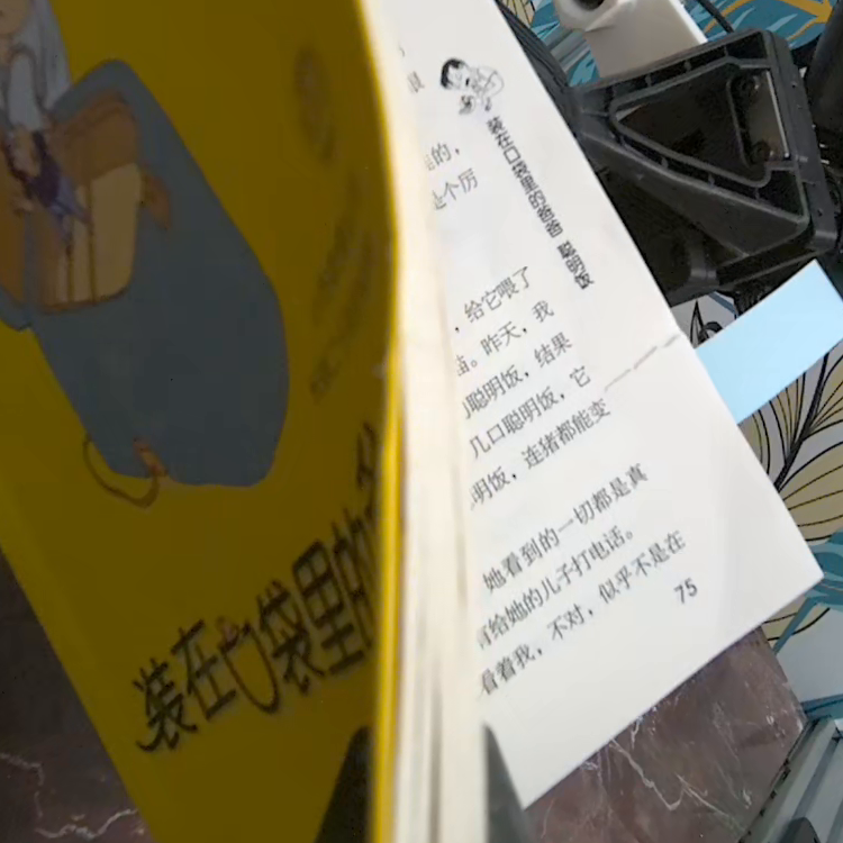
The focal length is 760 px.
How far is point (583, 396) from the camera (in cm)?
17.1
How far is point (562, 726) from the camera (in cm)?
15.6
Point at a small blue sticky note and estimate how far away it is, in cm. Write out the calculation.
Pixel: (776, 341)
Edge pixels: (751, 308), (801, 374)
Span in the image = sqrt((801 - 751)**2 + (374 - 308)**2) = 83 px
Physical span ~ 2.3 cm
Depth = focal length * physical span / span in the image = 760 * 2.3 / 83 = 21.1 cm
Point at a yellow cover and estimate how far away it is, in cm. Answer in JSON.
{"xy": [56, 32], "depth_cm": 11.9}
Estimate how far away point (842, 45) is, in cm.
30.2
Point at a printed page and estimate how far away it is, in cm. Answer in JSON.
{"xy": [634, 542], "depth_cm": 17.0}
